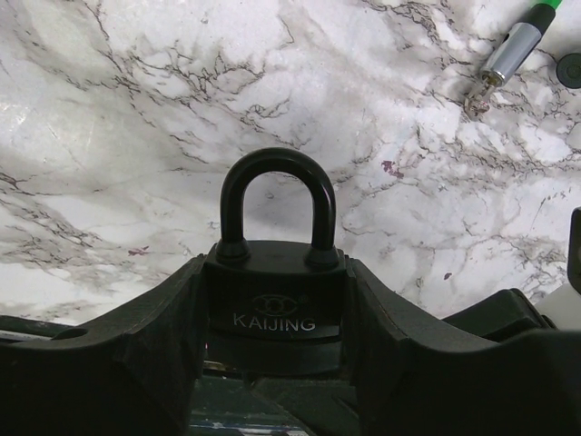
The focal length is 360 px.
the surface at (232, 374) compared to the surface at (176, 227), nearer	the surface at (176, 227)
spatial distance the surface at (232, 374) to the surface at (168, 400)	0.267 metres
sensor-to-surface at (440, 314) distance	0.389 metres
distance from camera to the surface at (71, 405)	0.056 metres
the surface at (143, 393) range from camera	0.076 metres
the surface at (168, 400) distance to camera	0.091 metres
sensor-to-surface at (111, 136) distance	0.218 metres
